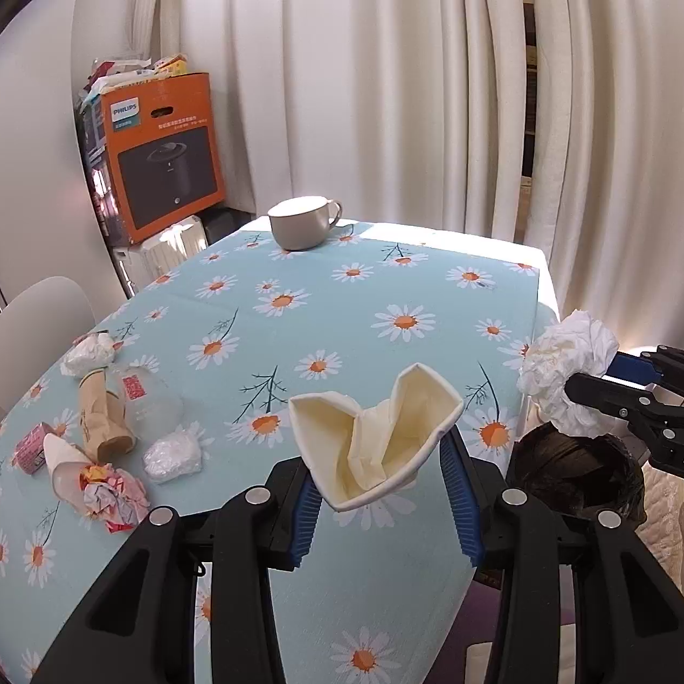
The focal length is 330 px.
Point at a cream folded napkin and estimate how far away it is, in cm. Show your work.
Location: (374, 431)
Edges: (302, 459), (460, 415)
Size in pixels = √((460 − 302)² + (459 − 415)²) = 164 px
Real size ≈ 5.1 cm
Depth = focal length × real size / size in pixels = 330 × 5.1 / 164 = 10.3 cm
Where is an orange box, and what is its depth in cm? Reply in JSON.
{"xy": [164, 157], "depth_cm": 76.2}
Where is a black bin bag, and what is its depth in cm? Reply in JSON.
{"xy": [579, 475], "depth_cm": 55.1}
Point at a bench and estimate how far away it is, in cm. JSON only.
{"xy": [330, 301], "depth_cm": 38.3}
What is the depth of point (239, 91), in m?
0.80
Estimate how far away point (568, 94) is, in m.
0.48
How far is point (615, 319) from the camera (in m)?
0.82
